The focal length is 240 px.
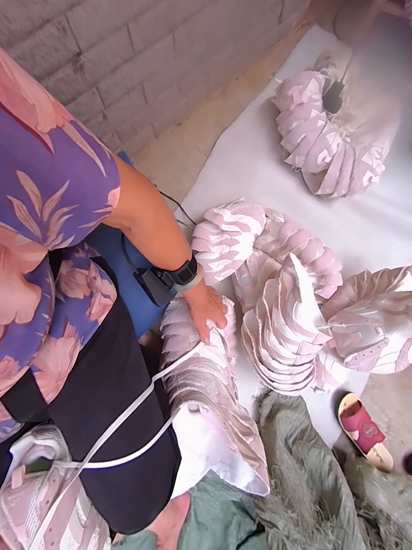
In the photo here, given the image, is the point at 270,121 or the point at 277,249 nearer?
the point at 277,249

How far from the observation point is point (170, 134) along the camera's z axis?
0.839 m

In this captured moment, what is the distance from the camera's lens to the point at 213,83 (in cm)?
76.8

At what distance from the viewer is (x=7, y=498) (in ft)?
1.012

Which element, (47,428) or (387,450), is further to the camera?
(387,450)

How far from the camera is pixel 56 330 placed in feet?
0.898

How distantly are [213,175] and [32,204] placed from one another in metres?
0.735

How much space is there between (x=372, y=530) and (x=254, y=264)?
25.72 inches

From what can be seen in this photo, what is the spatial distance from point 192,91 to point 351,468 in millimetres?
1171

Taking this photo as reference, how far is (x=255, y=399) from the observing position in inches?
27.48

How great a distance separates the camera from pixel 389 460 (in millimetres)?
666

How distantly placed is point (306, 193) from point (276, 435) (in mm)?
735

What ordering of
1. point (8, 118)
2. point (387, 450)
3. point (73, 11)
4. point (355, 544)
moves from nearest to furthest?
point (8, 118), point (73, 11), point (355, 544), point (387, 450)

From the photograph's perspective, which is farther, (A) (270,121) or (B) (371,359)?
(A) (270,121)

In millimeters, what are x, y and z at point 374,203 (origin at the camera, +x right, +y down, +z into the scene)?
(575, -245, 806)

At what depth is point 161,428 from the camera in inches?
14.46

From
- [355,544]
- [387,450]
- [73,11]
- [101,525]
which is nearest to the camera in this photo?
[101,525]

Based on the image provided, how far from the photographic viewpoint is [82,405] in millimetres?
319

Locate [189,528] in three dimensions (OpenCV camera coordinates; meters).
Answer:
(-0.044, 0.678, 0.633)

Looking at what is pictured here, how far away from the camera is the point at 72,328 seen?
0.957 ft

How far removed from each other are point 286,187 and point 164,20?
1.746 ft

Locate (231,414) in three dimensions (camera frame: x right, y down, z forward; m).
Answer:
(0.045, 0.246, 0.417)

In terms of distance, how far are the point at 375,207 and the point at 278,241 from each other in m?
0.440
